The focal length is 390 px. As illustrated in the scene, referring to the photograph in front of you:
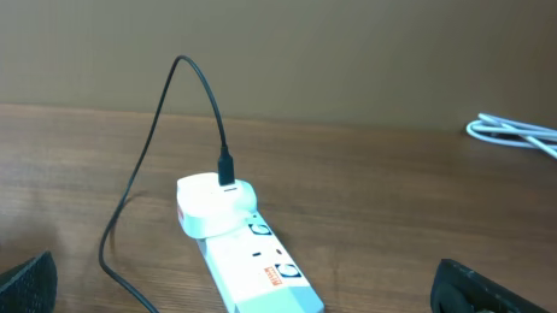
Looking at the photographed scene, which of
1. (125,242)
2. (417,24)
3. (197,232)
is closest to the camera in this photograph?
(197,232)

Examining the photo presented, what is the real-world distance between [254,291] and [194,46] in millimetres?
415

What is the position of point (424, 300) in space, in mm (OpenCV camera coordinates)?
(120, 118, 340)

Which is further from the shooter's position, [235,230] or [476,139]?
[476,139]

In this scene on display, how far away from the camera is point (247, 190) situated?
356 mm

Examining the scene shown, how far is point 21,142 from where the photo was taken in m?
0.51

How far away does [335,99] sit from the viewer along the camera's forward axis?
635 millimetres

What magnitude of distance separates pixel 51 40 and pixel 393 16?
52.9cm

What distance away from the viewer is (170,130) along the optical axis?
58.4 centimetres

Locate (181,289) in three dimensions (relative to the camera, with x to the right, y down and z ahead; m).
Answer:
(-0.081, 0.110, 0.324)

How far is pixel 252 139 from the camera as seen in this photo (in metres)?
0.58

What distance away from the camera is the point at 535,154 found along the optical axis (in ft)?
1.97

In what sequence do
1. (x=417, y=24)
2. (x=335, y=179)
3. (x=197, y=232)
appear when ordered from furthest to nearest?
(x=417, y=24) → (x=335, y=179) → (x=197, y=232)

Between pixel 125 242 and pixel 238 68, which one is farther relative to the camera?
pixel 238 68

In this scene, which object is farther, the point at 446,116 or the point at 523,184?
the point at 446,116

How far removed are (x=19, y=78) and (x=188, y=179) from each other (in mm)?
423

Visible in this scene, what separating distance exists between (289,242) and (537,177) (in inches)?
14.43

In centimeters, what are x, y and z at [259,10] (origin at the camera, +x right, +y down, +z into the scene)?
(-2.8, -21.6, 56.5)

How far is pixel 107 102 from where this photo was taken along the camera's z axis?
0.64 m

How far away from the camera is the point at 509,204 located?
48.2 cm

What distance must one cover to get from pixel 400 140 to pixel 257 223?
13.06 inches

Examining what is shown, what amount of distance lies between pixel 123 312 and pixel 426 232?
0.30 meters

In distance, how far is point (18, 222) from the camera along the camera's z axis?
1.230ft
